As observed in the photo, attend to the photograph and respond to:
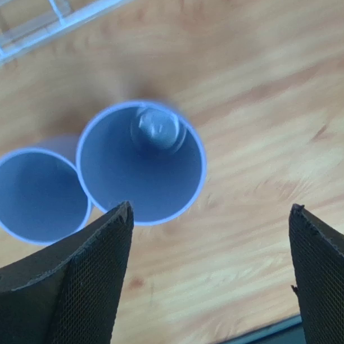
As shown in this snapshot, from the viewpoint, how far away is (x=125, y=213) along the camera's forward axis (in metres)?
0.137

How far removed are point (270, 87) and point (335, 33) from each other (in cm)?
7.9

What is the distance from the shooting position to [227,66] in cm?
35.0

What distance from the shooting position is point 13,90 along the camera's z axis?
0.370 metres

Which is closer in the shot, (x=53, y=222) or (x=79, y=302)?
(x=79, y=302)

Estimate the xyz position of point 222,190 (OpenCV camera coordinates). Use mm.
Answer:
(55, 19, 389)

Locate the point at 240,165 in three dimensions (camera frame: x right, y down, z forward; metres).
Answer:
(0.073, -0.007, 0.379)

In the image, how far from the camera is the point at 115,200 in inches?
10.91

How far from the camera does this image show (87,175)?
0.263m

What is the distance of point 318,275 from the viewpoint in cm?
10.2

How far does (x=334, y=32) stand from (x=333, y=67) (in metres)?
0.033

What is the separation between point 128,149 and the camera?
357 mm

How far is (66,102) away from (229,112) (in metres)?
0.161

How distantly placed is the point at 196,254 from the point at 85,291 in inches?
12.94

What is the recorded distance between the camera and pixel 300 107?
35.7 centimetres

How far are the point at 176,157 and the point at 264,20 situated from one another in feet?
0.511

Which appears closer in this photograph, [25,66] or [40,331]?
[40,331]

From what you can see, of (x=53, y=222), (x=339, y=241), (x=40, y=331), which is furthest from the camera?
(x=53, y=222)

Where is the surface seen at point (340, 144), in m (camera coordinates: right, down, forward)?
(0.178, -0.029, 0.366)

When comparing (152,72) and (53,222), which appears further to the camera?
(152,72)

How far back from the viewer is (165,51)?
0.349 metres

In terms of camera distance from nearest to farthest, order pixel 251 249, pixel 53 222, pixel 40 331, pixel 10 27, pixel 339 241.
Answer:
1. pixel 40 331
2. pixel 339 241
3. pixel 53 222
4. pixel 10 27
5. pixel 251 249

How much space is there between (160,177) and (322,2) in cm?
22.4
